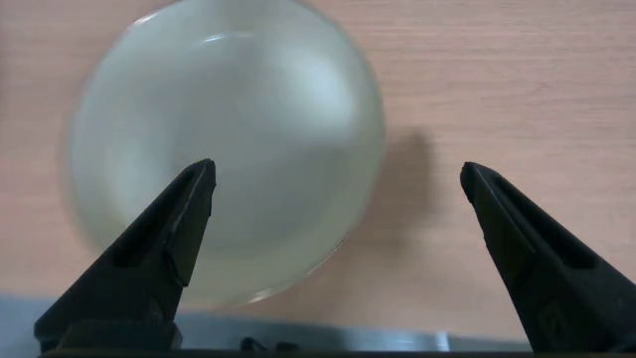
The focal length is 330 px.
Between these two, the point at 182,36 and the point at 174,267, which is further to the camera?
the point at 182,36

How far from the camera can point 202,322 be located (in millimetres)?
164

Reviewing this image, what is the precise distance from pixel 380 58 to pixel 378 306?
0.470 feet

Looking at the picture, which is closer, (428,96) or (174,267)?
(174,267)

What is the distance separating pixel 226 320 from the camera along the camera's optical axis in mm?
164

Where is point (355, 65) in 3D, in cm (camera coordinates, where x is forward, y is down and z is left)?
(17.1, -6.0, -2.0)

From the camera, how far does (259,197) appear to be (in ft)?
0.59

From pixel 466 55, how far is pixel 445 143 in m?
0.06

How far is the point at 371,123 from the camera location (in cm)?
17.0

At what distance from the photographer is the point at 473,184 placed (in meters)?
0.12

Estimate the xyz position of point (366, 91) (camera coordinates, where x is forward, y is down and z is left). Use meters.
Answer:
(0.169, -0.045, -0.026)

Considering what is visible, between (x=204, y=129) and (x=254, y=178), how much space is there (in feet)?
0.13

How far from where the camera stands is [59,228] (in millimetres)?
188

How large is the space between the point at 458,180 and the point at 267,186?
0.339 feet

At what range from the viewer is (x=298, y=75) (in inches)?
7.09

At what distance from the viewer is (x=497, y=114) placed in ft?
0.60

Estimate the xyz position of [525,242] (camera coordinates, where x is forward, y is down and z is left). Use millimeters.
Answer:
(82, 16, -53)

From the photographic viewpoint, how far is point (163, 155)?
0.18 m

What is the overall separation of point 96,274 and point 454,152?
0.550ft

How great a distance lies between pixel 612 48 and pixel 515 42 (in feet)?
0.17

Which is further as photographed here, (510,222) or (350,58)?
(350,58)
